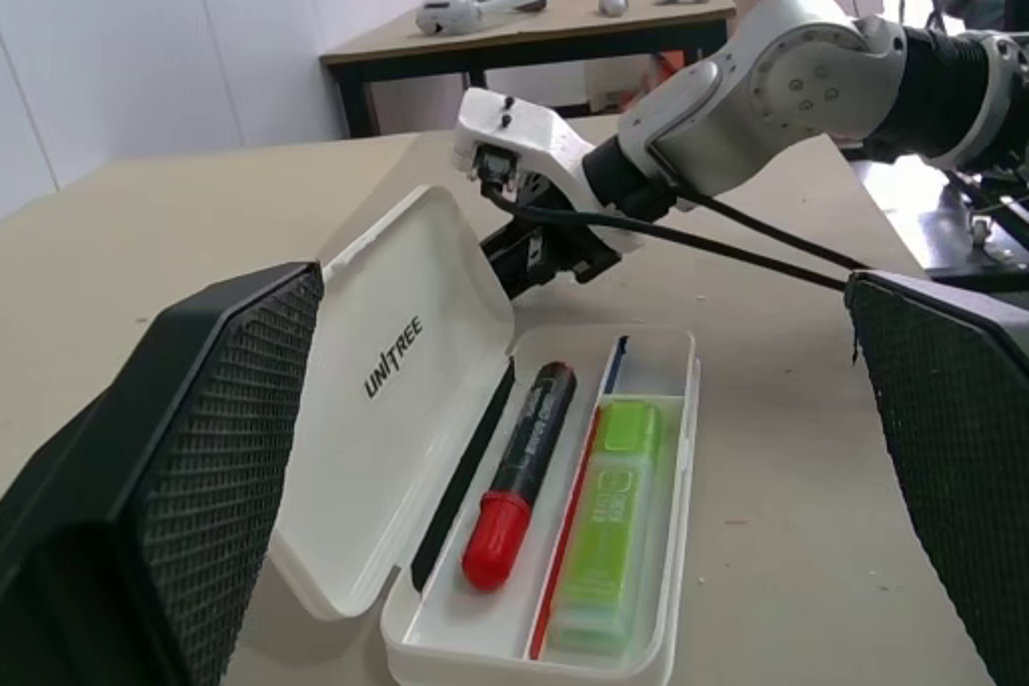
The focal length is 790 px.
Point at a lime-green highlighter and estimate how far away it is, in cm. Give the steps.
Pixel: (597, 593)
Endpoints: (576, 519), (645, 533)
Span in the image = √((645 - 576)² + (533 - 519)²) = 70 px
Real span ≈ 2.2 cm
Depth = focal length · real span / span in the image = 790 · 2.2 / 70 = 24.8 cm
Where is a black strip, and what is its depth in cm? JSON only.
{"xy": [437, 533], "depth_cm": 27.0}
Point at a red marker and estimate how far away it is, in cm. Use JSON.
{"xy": [507, 503], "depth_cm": 26.7}
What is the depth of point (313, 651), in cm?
23.5
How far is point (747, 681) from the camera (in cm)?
20.4
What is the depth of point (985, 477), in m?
0.072
